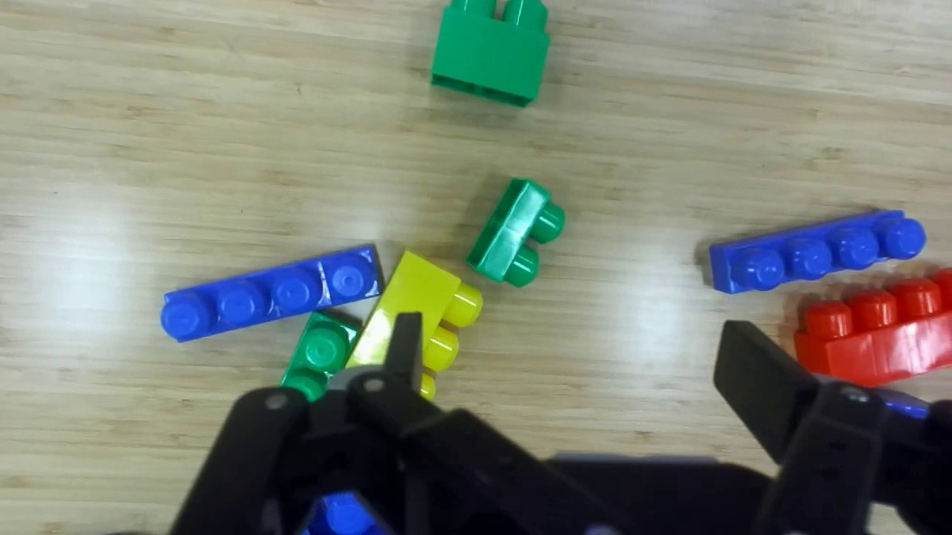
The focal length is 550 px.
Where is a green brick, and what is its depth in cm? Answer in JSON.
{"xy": [491, 49], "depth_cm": 31.5}
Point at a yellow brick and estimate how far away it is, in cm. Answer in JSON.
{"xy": [428, 290], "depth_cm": 33.0}
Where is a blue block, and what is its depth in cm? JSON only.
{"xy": [768, 261], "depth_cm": 34.3}
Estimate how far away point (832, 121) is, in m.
0.372
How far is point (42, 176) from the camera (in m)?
0.333
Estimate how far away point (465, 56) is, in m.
0.315
